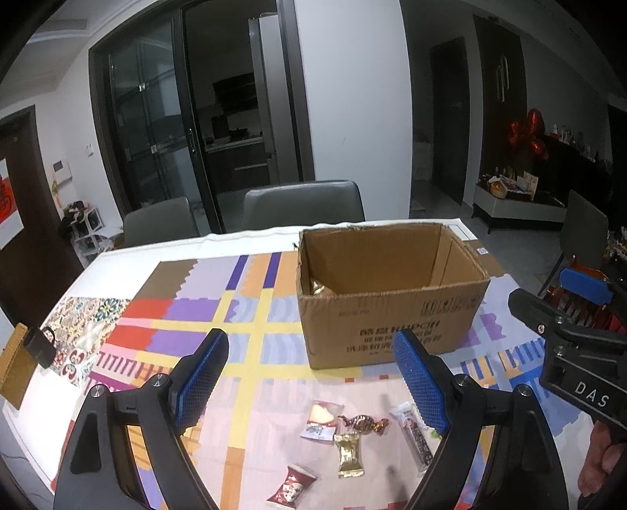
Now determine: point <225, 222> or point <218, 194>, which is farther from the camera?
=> That's point <218, 194>.
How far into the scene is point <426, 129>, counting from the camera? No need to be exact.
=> Its depth is about 9 feet.
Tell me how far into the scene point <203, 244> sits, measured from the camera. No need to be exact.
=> Maybe 2 feet.
